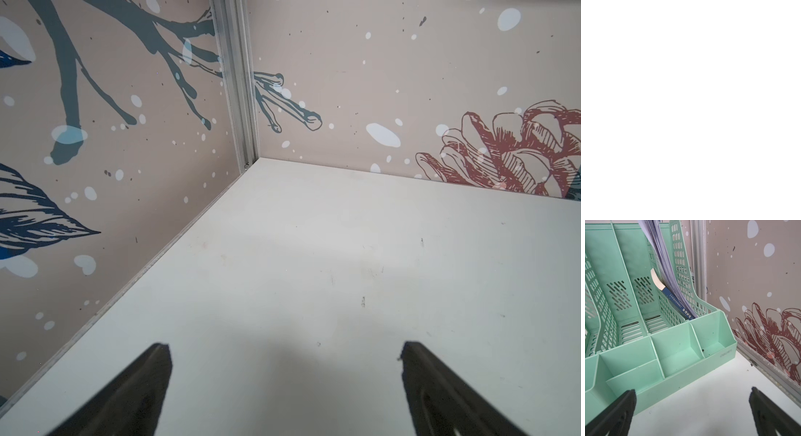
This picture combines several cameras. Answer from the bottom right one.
<question>Forward distance along the approach axis, fingertips to the mint green file organiser at (x=630, y=351)? Give it in mm. Leave out the unit.</question>
<answer>110</answer>
<question>Which side of the fingers is the mint green file organiser at (x=630, y=351) on, and how far over? Give it in mm. Leave out the unit. Count right as positive.</question>
<answer>-109</answer>
